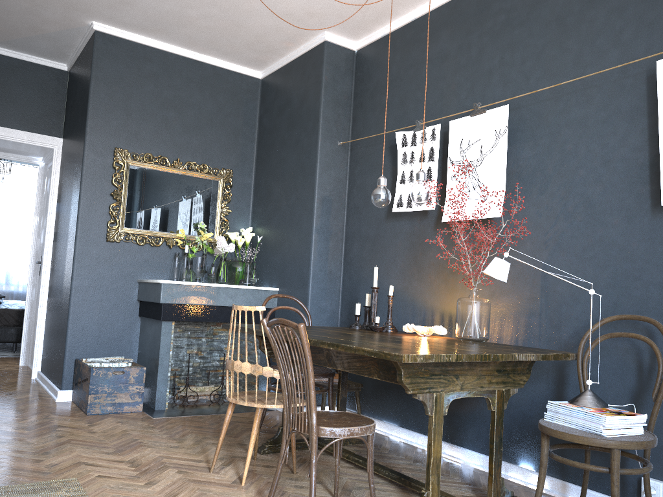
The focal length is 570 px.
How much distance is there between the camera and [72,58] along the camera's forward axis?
5314mm

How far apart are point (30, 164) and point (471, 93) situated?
27.8ft

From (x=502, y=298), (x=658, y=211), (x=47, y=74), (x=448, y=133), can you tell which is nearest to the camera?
(x=658, y=211)

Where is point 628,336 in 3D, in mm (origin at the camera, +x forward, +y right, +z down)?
(2513, 1299, 347)

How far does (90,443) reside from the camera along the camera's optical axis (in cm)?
328

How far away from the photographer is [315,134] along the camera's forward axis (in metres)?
4.54

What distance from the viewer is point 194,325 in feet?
16.3

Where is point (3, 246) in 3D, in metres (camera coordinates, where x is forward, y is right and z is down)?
(9.14, -5.22, -0.17)

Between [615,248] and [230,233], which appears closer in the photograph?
[615,248]

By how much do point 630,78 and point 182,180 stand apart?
3.52 meters

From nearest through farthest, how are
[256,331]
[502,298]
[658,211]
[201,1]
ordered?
[658,211]
[256,331]
[502,298]
[201,1]

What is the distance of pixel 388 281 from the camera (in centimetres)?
411

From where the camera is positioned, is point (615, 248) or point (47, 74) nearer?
point (615, 248)

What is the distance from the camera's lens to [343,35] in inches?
180

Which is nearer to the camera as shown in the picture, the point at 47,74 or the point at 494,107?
the point at 494,107

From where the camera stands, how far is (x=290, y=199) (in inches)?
188

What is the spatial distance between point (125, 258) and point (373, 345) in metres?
2.98

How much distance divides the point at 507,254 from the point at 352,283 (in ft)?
6.43

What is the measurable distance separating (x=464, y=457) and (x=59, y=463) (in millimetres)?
2196

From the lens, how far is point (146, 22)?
4547 millimetres

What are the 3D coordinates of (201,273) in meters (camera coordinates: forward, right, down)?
(4.84, -1.10, 0.13)

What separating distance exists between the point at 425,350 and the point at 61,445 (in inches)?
86.3

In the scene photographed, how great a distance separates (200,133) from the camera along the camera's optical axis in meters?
5.10
